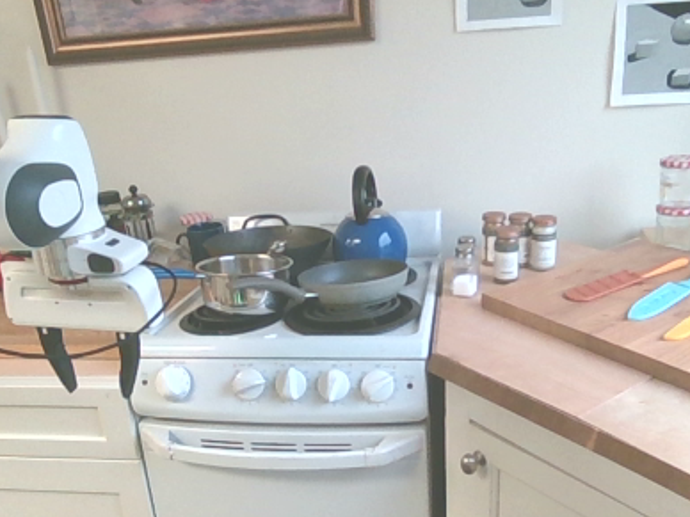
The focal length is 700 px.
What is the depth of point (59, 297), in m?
0.85
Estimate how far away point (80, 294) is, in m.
0.84
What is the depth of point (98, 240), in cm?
81.2
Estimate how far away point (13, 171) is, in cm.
68.0
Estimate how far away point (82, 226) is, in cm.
79.2
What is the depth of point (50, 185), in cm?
70.1
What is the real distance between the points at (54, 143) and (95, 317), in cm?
21.2
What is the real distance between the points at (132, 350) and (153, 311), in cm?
7.2
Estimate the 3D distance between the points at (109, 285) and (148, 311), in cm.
5.4
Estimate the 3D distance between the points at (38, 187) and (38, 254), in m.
0.13
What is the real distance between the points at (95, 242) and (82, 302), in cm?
8.2
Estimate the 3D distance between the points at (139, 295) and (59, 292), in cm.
11.3
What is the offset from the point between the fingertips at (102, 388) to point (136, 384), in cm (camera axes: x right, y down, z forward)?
4.7, -0.6, -1.0
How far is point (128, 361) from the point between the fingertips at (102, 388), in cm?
7.5
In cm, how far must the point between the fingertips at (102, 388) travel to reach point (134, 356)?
7.6
